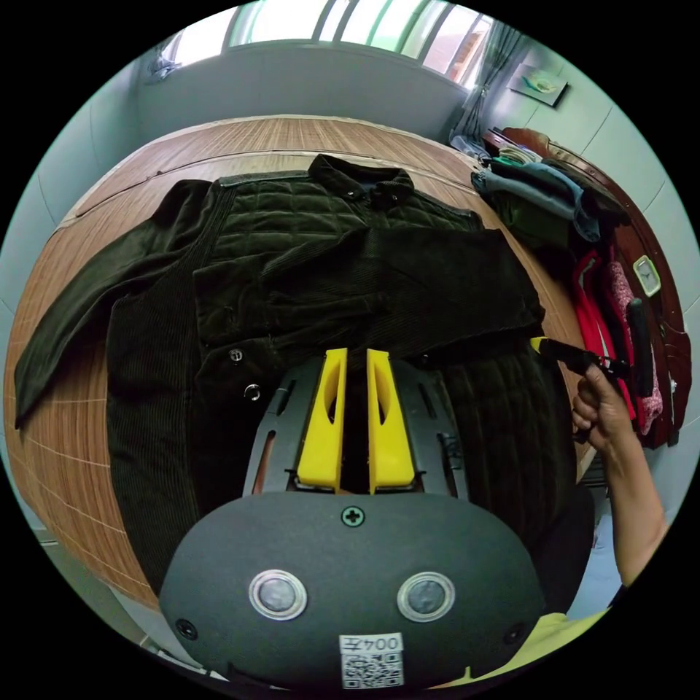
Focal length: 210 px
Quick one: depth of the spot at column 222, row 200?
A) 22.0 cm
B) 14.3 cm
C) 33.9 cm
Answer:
A)
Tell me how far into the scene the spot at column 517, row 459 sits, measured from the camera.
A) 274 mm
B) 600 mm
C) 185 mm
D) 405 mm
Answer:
C)
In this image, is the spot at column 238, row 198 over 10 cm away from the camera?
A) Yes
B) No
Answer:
A)
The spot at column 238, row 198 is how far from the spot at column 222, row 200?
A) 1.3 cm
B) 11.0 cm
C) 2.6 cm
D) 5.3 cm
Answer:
C)
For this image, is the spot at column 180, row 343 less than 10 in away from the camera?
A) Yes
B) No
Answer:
A)
